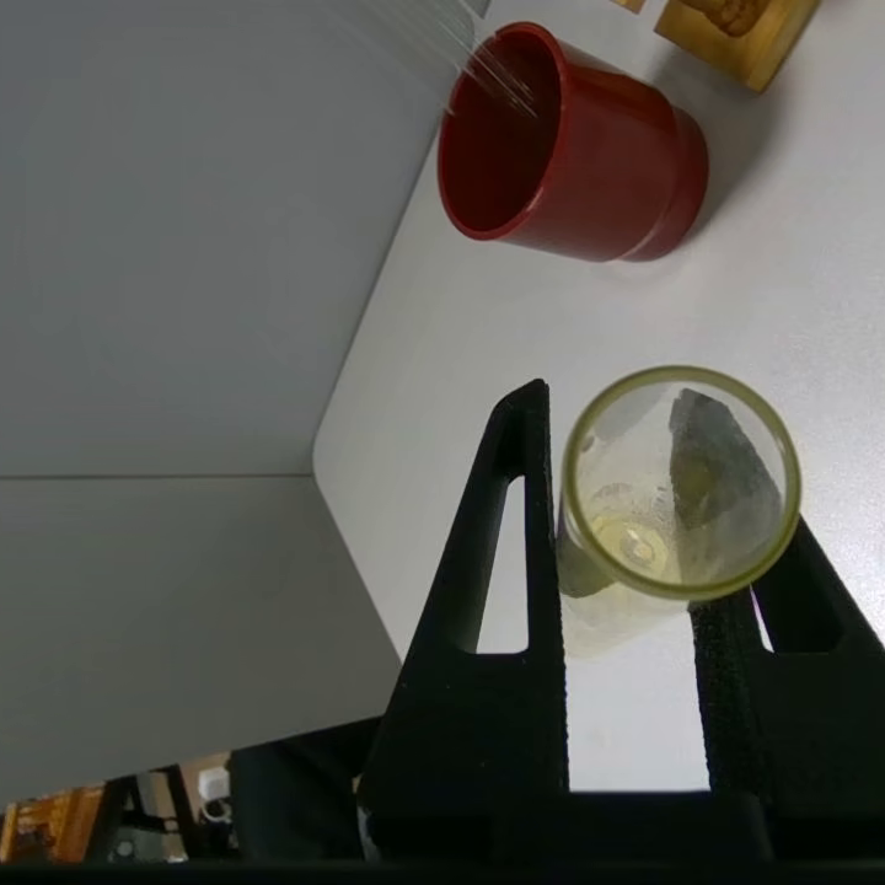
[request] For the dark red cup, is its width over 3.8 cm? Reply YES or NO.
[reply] YES
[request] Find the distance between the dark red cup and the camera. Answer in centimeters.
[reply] 28.5 cm, roughly.
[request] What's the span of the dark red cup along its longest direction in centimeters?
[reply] close to 11.4 cm
